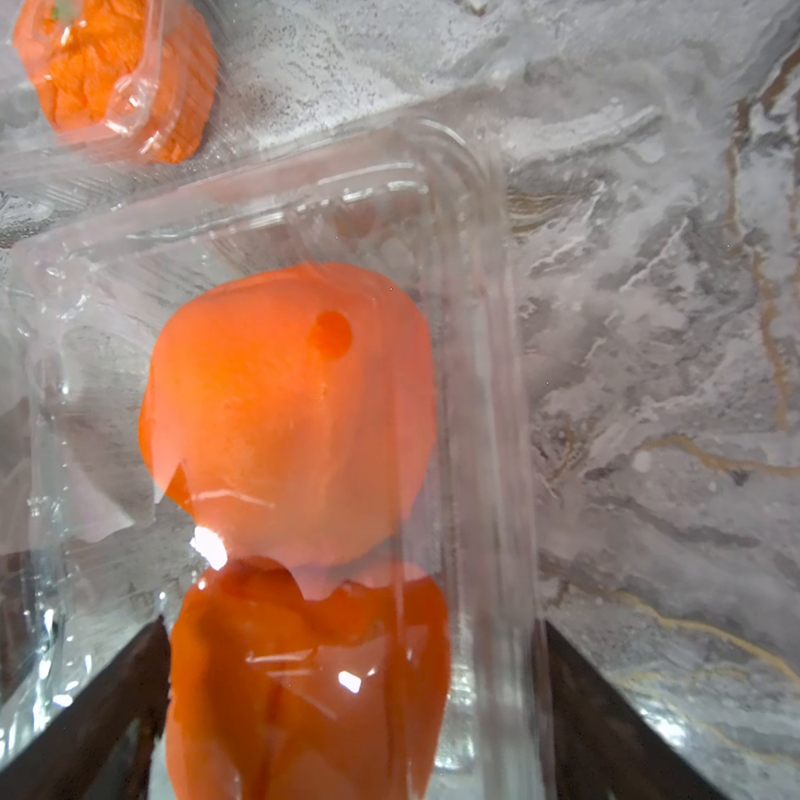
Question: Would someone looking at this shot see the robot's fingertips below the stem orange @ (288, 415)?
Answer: yes

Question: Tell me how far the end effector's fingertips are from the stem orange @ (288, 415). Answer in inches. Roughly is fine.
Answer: 2

